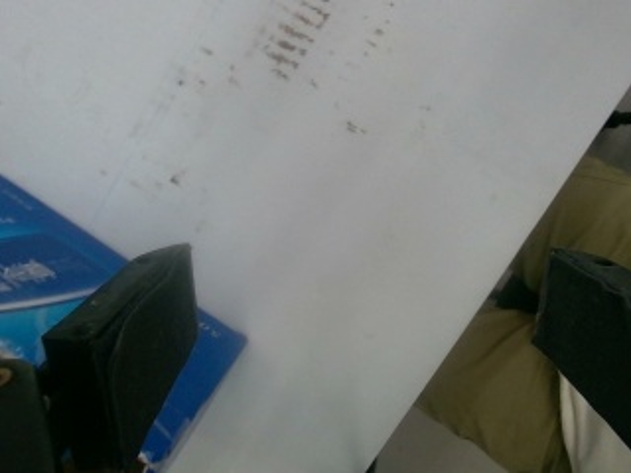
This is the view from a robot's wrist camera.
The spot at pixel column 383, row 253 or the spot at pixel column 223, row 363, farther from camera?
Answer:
the spot at pixel column 383, row 253
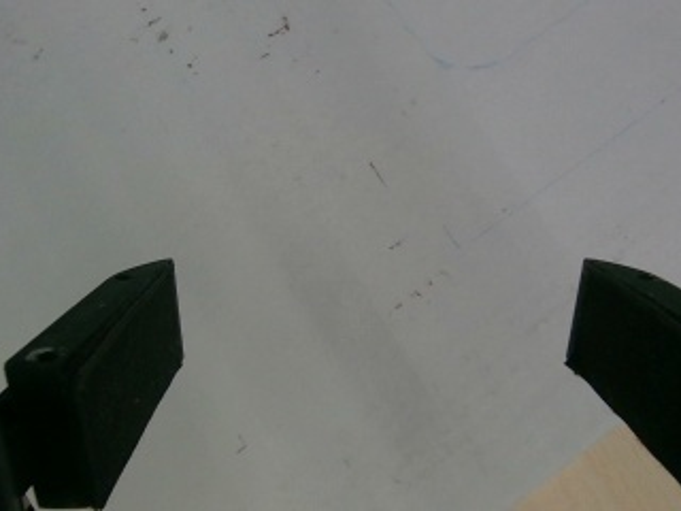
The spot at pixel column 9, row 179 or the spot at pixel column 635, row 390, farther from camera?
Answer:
the spot at pixel column 9, row 179
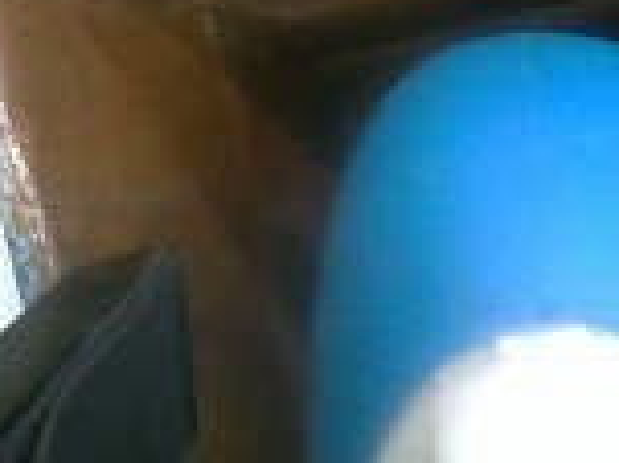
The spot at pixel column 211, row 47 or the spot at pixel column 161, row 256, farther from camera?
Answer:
the spot at pixel column 211, row 47
